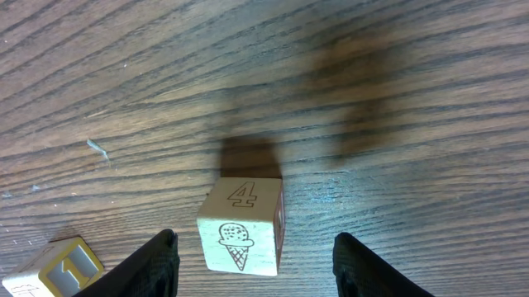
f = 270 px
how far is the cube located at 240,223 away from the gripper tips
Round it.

1 centimeter.

